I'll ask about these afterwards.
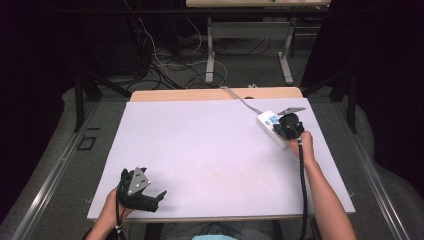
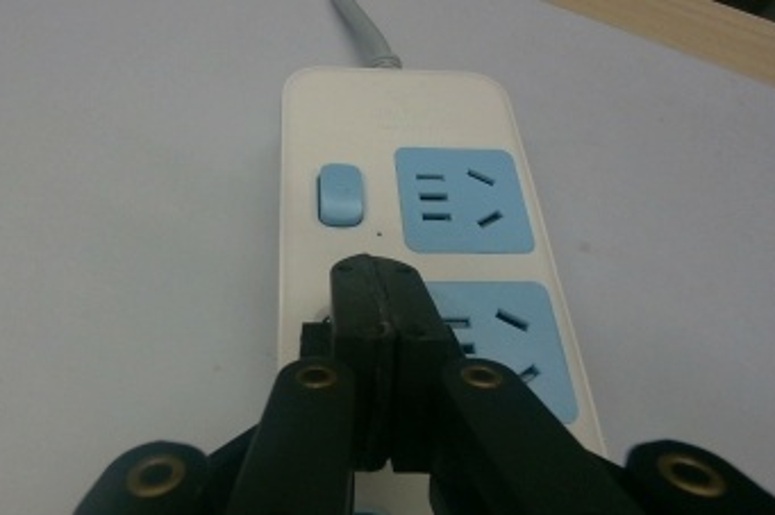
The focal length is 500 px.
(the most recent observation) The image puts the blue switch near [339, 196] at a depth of 13 centimetres.
